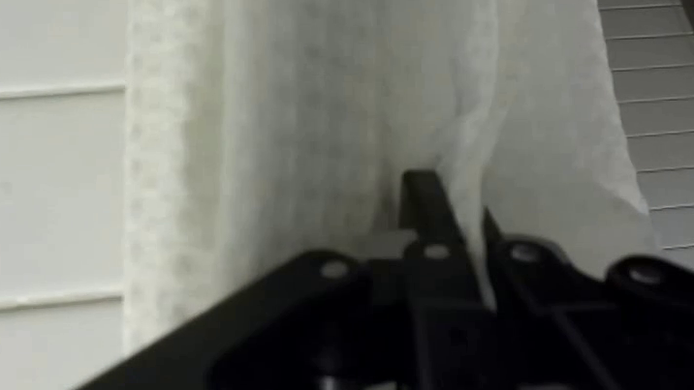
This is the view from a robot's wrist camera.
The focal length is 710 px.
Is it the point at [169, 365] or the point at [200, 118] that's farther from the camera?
the point at [200, 118]
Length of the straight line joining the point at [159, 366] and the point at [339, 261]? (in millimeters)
around 36 millimetres
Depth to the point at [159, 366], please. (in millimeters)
around 95 millimetres
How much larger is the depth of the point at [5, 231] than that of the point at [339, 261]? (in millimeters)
around 115 millimetres
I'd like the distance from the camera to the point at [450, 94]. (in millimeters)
around 192 millimetres
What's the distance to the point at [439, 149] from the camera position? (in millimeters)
around 184 millimetres
